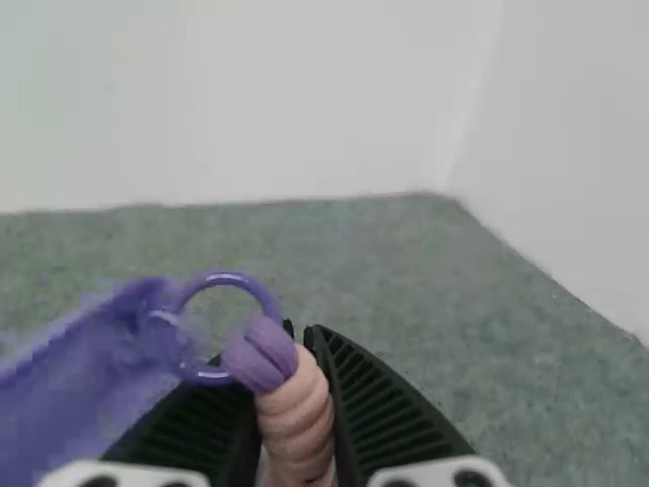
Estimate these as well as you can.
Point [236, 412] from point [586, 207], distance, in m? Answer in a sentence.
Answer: The vector from point [236, 412] to point [586, 207] has a length of 0.493 m.
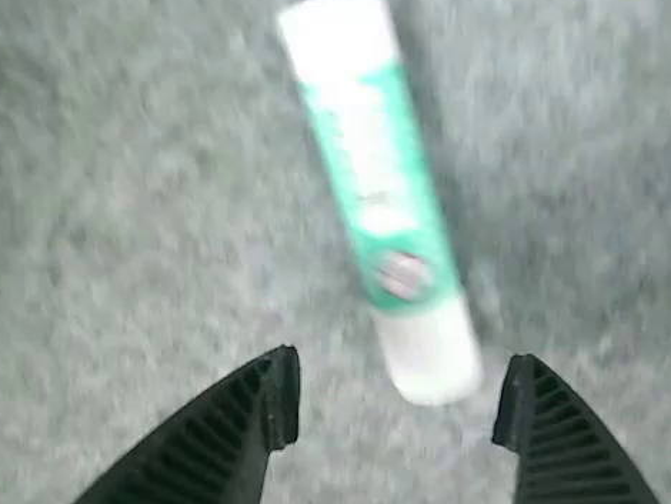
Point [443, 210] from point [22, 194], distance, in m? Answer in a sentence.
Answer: The vector from point [443, 210] to point [22, 194] has a length of 0.095 m.
